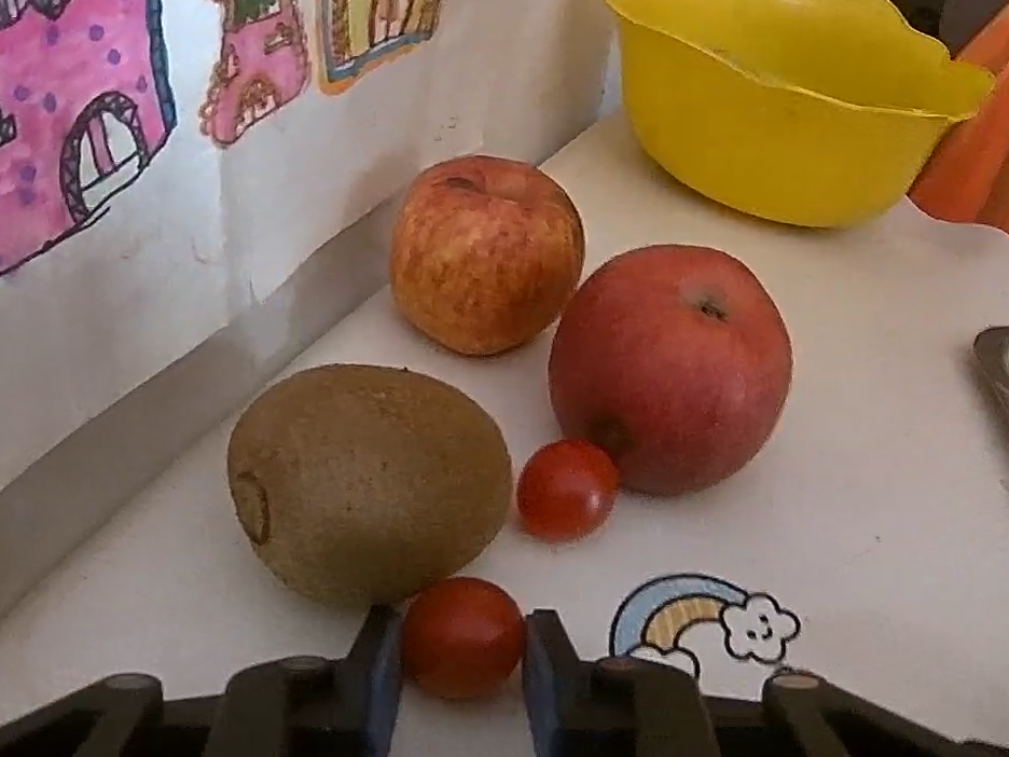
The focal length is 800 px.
Between the yellow bowl and the cherry tomato at (465,636), which is further from where the shot was taken?
1: the yellow bowl 2: the cherry tomato
1
Between the kiwi and the sticker at (261,72), which is further from where the shot was taken?
1: the sticker 2: the kiwi
1
Tell me if the kiwi is wider than 20 millimeters.
1: Yes 2: No
1
If you measured straight from the kiwi at (369,481) to the sticker at (261,72) with a ruler, what would you get?
1: 27 millimeters 2: 14 millimeters 3: 109 millimeters 4: 54 millimeters
3
What's the spatial distance between the yellow bowl at (793,101) and the cherry tomato at (465,636)?
1: 127 millimeters 2: 597 millimeters 3: 1291 millimeters 4: 276 millimeters
4
